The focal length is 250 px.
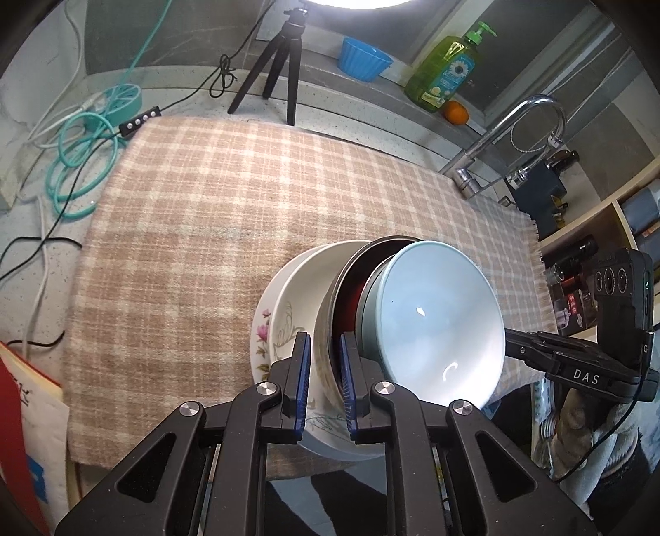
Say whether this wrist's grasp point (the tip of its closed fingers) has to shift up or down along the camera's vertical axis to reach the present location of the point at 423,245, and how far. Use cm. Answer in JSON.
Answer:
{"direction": "up", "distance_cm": 5.1}

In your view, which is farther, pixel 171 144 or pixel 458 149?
pixel 458 149

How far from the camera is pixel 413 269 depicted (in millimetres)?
137

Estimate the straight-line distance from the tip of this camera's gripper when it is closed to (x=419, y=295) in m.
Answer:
0.061

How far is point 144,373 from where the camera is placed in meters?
0.156

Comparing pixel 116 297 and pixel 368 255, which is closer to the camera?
pixel 368 255

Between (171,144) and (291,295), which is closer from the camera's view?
(291,295)

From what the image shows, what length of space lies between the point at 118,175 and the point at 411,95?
1.907 feet

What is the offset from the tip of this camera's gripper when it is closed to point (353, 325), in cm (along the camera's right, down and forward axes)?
(1.4, -0.8, -0.3)

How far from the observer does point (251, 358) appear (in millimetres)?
173

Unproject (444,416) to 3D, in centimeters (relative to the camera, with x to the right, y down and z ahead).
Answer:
(3.7, 4.5, 6.5)

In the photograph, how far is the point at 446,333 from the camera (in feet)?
0.474

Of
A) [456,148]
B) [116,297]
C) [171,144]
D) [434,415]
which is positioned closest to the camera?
[434,415]

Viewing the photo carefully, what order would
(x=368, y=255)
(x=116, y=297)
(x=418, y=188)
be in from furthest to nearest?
(x=418, y=188)
(x=116, y=297)
(x=368, y=255)

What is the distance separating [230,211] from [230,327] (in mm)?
116

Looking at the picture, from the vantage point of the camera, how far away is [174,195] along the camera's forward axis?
22.0cm

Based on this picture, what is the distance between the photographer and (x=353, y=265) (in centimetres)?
13.5

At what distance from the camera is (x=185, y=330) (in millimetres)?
184

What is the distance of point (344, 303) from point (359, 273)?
19 mm

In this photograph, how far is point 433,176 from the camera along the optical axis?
434 millimetres

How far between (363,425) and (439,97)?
2.053 feet

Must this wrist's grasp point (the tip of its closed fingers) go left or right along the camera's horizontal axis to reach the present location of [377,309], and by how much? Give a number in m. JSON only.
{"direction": "right", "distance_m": 0.023}

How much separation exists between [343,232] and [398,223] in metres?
0.091

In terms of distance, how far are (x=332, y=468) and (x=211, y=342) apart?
159 mm

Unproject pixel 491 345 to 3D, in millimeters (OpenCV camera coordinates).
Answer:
(111, 48, 138)

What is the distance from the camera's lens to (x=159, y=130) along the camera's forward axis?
0.781 ft

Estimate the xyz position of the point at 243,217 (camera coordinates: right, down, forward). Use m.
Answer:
(-0.082, -0.056, 0.241)
